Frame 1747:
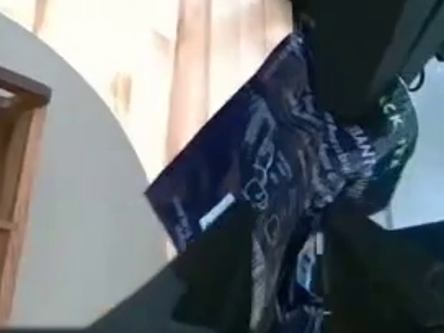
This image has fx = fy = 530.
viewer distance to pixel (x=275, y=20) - 26 in
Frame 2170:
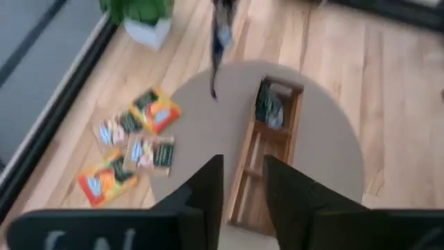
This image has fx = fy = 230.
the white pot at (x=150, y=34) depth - 16 in
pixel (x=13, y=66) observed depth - 52 in
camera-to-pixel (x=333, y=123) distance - 17 in
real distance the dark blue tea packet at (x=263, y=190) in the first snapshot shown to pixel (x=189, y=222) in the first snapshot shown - 1 in
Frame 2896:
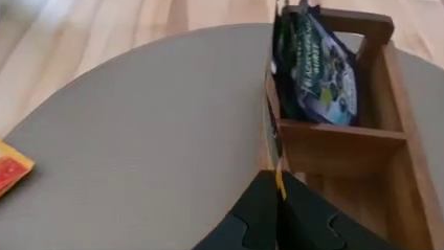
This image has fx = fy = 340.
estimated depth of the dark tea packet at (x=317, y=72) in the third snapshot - 7 in
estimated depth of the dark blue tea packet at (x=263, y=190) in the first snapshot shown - 5 in
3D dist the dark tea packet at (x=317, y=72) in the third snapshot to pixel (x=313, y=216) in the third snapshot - 4 in
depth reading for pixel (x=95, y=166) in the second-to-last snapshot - 14 in
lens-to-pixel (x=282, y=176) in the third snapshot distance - 4 in
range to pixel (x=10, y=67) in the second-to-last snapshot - 52 in
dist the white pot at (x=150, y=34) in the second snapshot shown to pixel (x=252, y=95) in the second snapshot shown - 9 in
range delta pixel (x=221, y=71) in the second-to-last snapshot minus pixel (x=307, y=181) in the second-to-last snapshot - 15 in
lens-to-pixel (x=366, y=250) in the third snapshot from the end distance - 3 in
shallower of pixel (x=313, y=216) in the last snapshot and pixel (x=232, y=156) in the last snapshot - pixel (x=313, y=216) in the last snapshot
